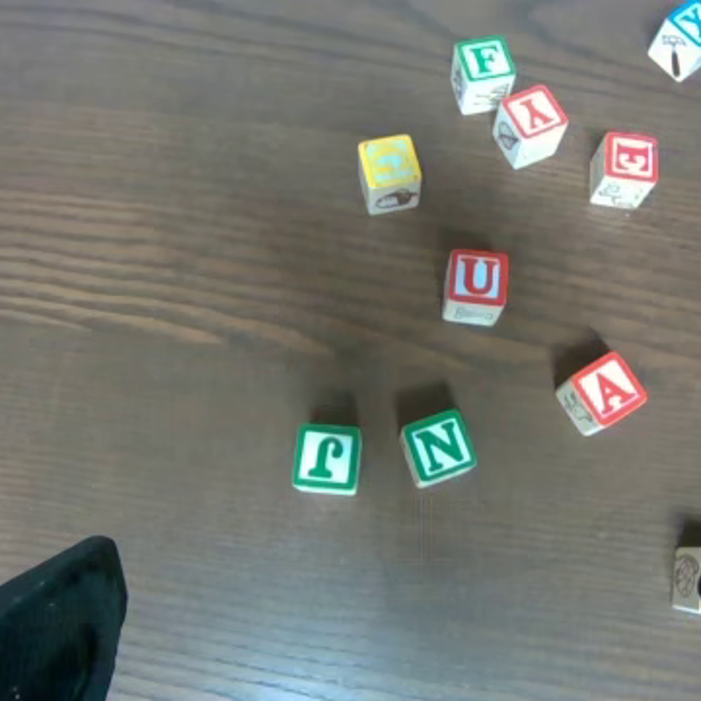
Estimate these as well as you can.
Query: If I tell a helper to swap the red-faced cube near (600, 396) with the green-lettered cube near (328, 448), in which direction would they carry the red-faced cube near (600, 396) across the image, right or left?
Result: Left.
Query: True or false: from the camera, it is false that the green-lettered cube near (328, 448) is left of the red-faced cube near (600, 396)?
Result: False.
